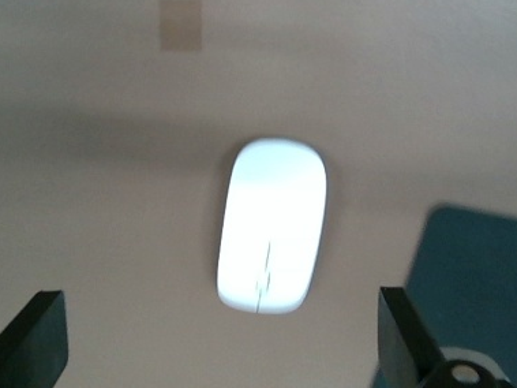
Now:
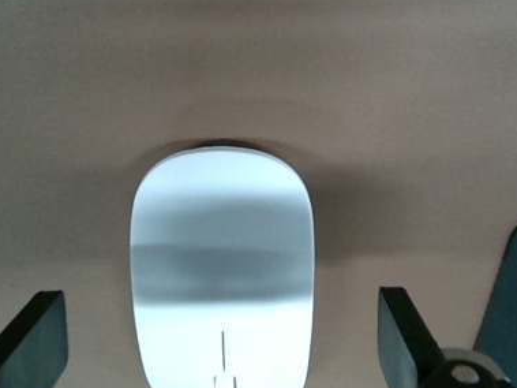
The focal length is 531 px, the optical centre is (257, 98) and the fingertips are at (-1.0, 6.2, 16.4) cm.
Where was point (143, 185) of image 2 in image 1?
[240, 155]
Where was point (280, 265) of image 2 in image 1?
[305, 211]
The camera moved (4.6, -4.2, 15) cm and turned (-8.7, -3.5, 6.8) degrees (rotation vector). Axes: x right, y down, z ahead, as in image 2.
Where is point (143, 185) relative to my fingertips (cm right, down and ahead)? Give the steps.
Match in image 1: (240, 155)
Lens distortion: small
Corrected for the turn = (240, 155) rotated by (8.7, 3.5, -6.8) degrees = (274, 74)
Shift in x = 274 - 143 = 131 px
Pixels from centre = 274 - 257 = 17 px
Depth = (focal length * move right - pixels from centre * move ahead) / shift = (531 * 4.6 - 17 * 15) / 131 = (2442.6 - 255) / 131 = 2187.6 / 131 = 16.7 cm
Right of the camera = (x - centre x) * depth / focal length = (143 - 257) * 16.7 / 531 = -3.6 cm
Down from the camera = (y - centre y) * depth / focal length = (185 - 98) * 16.7 / 531 = 2.7 cm
Offset = (right, down, depth) - fingertips = (-3.6, 2.7, 16.7) - (-1.0, 6.2, 16.4) = (-2.6, -3.5, 0.3) cm
Between the fingers? no
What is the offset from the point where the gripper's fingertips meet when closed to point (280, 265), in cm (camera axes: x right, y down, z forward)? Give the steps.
Match in image 1: (305, 211)
Lens distortion: small
Corrected for the turn = (305, 211) rotated by (8.7, 3.5, -6.8) degrees = (345, 121)
Shift in y = 121 - 265 = -144 px
Pixels from centre = 121 - 98 = 23 px
Depth = (focal length * move down - pixels from centre * move ahead) / shift = (531 * (-4.2) - 23 * 15) / (-144) = (-2230.2 - 345) / (-144) = -2575.2 / (-144) = 17.9 cm
Right of the camera = (x - centre x) * depth / focal length = (280 - 257) * 17.9 / 531 = 0.8 cm
Down from the camera = (y - centre y) * depth / focal length = (265 - 98) * 17.9 / 531 = 5.6 cm
Offset = (right, down, depth) - fingertips = (0.8, 5.6, 17.9) - (-1.0, 6.2, 16.4) = (1.8, -0.6, 1.5) cm
Between the fingers? no
